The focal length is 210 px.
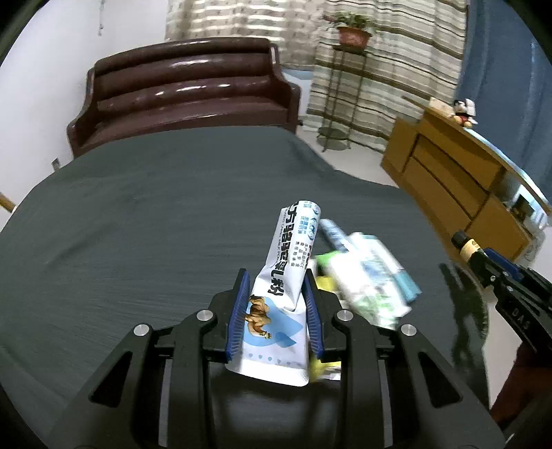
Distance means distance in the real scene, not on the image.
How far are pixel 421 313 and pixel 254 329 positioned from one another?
16.7 cm

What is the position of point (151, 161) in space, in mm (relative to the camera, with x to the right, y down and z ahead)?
(-223, -110, 322)

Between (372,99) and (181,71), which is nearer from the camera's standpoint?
(181,71)

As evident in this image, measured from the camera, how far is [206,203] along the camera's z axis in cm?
23.6

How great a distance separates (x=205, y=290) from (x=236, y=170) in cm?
21.7

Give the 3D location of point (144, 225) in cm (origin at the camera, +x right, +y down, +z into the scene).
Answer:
(-14.6, 0.3, 20.2)

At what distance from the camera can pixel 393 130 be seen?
4.528 feet

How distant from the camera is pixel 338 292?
15.8cm

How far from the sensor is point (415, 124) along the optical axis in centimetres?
116.3

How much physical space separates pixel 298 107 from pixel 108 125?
5.231ft

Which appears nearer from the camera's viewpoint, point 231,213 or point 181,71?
point 231,213

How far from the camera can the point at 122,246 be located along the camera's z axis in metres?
0.18

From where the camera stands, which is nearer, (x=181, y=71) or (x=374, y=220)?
(x=374, y=220)

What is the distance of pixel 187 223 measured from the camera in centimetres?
21.2

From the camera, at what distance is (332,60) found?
1.50m

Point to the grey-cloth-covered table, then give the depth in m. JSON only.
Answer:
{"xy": [138, 241], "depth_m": 0.186}

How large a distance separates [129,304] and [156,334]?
0.364 ft

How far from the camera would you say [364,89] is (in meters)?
1.57
